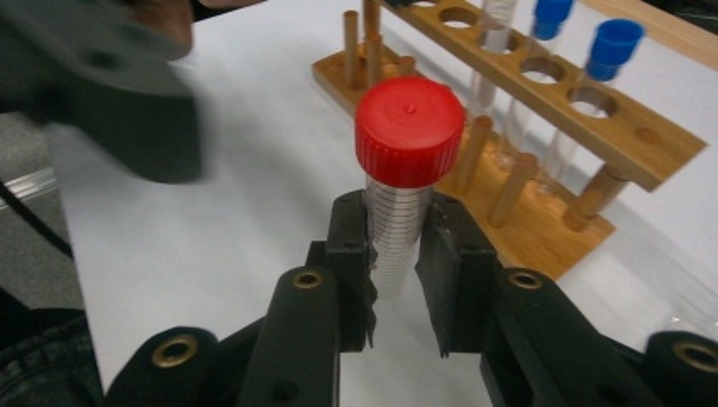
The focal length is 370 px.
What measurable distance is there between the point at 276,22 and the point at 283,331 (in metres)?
0.380

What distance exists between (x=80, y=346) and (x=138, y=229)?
0.314 ft

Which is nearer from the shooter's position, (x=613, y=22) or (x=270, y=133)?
(x=613, y=22)

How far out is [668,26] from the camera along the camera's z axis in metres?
0.389

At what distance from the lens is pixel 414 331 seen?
0.649ft

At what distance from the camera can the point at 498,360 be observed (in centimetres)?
7.3

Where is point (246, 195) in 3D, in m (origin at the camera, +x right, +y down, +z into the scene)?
(-0.076, -0.005, 0.250)

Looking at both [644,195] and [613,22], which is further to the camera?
[644,195]

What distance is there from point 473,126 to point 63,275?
3.662ft

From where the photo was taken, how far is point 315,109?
0.297m

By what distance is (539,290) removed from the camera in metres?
0.067

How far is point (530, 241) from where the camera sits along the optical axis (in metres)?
0.210

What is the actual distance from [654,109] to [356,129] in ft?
1.110

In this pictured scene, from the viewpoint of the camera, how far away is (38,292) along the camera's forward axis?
2.942ft

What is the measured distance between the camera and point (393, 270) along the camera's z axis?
105 millimetres

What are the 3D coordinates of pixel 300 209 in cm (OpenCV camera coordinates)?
(-3.8, 0.4, 24.3)

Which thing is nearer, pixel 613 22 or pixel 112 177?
pixel 613 22

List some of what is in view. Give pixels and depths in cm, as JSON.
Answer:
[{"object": "wooden rack", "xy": [591, 128], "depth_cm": 16.3}, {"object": "red cap", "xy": [408, 133], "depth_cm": 5.4}]
